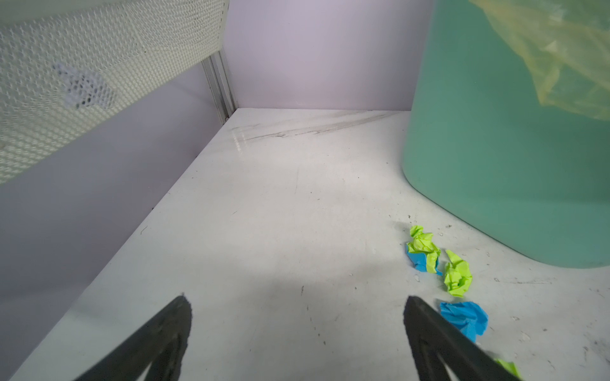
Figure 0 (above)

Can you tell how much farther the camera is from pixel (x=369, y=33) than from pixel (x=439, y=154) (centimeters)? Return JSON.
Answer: {"result_cm": 15.5}
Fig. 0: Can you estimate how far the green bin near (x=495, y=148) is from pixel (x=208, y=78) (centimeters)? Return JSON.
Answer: {"result_cm": 43.5}
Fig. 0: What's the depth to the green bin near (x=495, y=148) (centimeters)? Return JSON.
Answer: {"result_cm": 15.1}
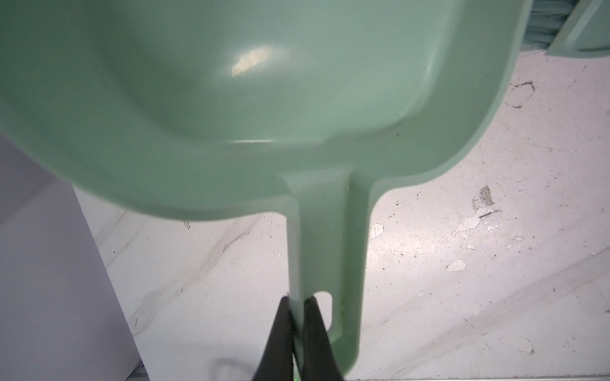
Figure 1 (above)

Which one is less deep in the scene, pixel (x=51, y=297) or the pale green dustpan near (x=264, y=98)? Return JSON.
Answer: {"result": "pale green dustpan near (x=264, y=98)"}
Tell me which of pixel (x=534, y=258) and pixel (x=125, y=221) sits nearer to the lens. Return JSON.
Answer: {"result": "pixel (x=534, y=258)"}
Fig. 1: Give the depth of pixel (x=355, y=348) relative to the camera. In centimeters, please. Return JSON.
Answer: {"result_cm": 9.2}
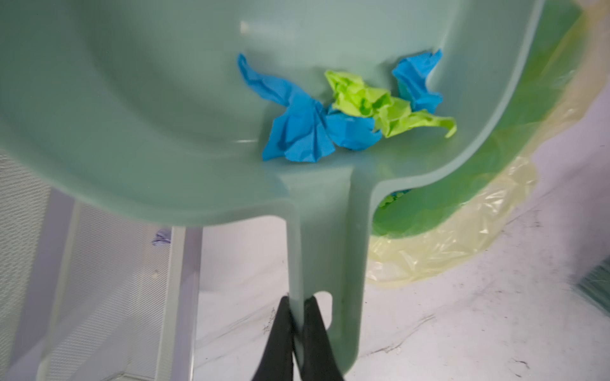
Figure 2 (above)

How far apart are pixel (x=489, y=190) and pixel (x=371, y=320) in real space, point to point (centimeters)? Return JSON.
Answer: {"result_cm": 30.8}
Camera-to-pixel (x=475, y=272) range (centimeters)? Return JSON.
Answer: {"result_cm": 32.9}
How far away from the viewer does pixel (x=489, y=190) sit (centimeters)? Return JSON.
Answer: {"result_cm": 13.0}
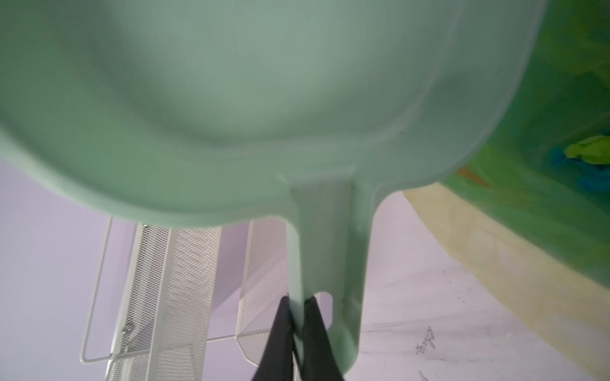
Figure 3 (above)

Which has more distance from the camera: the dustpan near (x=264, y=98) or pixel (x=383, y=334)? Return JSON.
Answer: {"result": "pixel (x=383, y=334)"}
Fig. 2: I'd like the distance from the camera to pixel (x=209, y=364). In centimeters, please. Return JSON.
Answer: {"result_cm": 43.5}
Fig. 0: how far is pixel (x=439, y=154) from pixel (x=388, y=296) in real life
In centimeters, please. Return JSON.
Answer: {"result_cm": 12.4}
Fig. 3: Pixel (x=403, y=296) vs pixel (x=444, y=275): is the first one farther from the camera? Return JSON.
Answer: {"result": true}
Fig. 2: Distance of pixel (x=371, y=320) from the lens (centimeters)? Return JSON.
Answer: {"result_cm": 35.9}
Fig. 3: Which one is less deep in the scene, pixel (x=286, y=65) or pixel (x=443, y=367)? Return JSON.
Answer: {"result": "pixel (x=286, y=65)"}
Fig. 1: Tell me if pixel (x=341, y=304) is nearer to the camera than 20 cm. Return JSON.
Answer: {"result": true}
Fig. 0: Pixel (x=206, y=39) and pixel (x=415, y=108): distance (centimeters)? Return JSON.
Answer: {"result_cm": 21.2}
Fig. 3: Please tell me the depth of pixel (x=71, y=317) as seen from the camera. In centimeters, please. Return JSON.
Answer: {"result_cm": 28.9}
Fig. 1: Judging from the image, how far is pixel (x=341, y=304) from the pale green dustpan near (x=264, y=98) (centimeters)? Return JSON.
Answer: {"result_cm": 8.2}
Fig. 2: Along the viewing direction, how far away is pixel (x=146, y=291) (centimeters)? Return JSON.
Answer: {"result_cm": 36.1}
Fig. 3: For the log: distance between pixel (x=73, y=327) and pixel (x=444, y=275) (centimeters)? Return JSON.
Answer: {"result_cm": 52.2}
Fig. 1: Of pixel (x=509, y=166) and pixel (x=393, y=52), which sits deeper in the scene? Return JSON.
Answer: {"result": "pixel (x=509, y=166)"}
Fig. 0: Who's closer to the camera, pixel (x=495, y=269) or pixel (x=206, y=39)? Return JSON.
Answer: {"result": "pixel (x=495, y=269)"}
